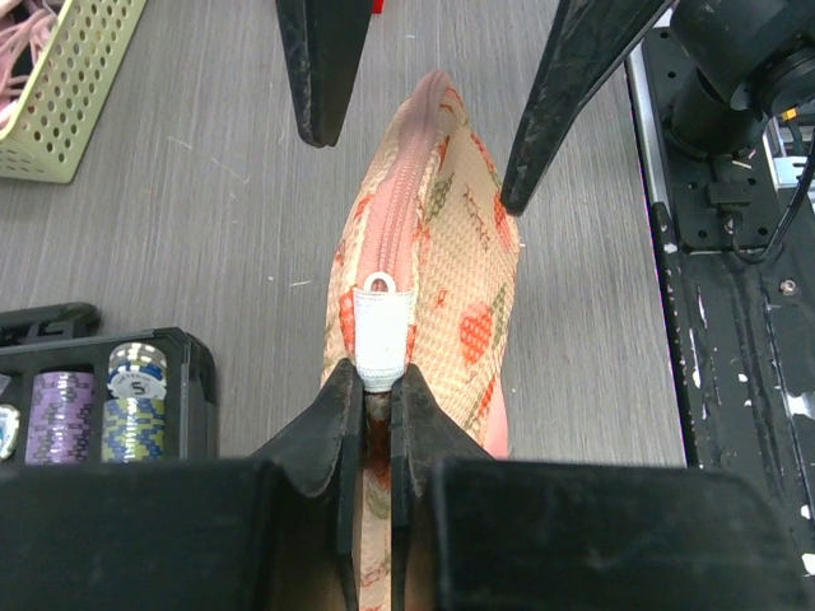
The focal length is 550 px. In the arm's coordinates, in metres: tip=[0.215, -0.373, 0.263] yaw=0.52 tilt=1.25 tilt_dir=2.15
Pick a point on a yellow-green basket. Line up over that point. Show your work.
Yellow-green basket: at (36, 115)
Going straight down, the gripper lands at: (375, 374)
Gap right in the image ~ -0.308 m
Gap up in the image ~ 0.267 m
Image right, in the arm's axes = (cos(yaw), sin(yaw)) = (cos(0.52), sin(0.52)) = (0.868, 0.497)
Image up, in the arm's axes = (-sin(yaw), cos(yaw)) = (-0.497, 0.868)
Move = gap right * image right + gap up * image up = -0.308 * (0.868, 0.497) + 0.267 * (-0.497, 0.868) = (-0.400, 0.079) m
Goal = tip + move = (0.215, -0.373) + (-0.400, 0.079) = (-0.185, -0.294) m
Length of the move = sqrt((-0.400)**2 + 0.079**2) = 0.408 m
Lined up before moving (within 0.02 m)? 0.408 >= 0.02, so no
